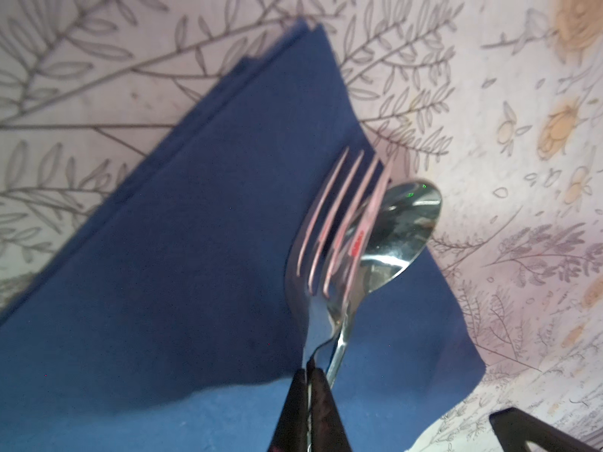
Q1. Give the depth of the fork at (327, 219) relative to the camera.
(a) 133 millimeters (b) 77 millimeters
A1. b

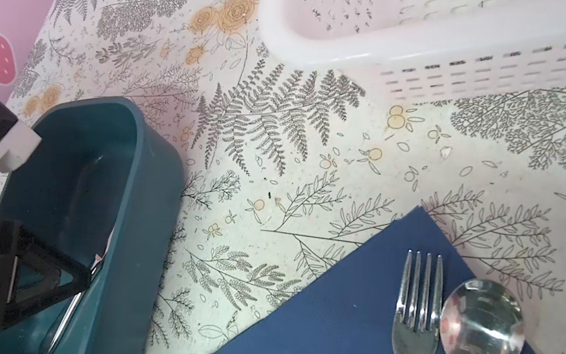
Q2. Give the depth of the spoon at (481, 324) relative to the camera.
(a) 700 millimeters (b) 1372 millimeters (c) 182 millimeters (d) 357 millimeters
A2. c

